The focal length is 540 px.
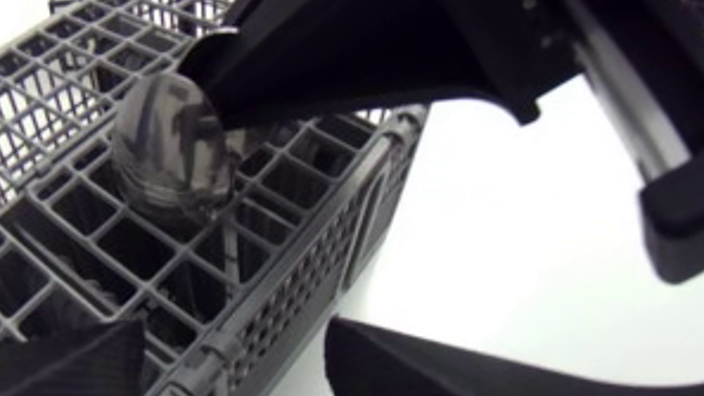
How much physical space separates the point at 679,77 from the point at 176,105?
4.12 inches

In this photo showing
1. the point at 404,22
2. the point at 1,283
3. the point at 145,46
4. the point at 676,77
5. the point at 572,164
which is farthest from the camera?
the point at 572,164

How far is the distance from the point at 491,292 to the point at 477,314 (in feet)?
0.06

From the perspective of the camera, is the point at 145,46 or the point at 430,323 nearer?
the point at 145,46

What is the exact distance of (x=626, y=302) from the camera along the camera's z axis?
295 mm

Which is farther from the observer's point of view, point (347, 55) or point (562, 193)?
point (562, 193)

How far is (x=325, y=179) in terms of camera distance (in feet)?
0.56

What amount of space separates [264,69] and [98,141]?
7.0cm

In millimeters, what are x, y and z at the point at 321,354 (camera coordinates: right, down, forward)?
(-13, 73, 245)

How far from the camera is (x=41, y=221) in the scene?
137 millimetres

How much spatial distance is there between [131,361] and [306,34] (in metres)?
0.07

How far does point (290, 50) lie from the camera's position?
107 mm

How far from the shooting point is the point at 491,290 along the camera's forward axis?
28.5cm

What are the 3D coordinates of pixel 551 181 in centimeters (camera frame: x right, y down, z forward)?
(13.6, -1.1, 34.8)

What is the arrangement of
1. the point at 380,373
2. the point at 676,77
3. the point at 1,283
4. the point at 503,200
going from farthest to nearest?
the point at 503,200
the point at 1,283
the point at 380,373
the point at 676,77

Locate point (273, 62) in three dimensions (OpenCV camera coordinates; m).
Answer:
(-0.016, -0.028, 0.110)

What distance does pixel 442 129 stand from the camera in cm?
36.2

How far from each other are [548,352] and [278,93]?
217mm

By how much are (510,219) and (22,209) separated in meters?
0.27

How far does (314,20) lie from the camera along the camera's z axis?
0.10m

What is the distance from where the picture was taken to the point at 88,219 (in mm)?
148

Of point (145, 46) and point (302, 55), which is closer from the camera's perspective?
point (302, 55)

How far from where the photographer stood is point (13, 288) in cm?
12.9
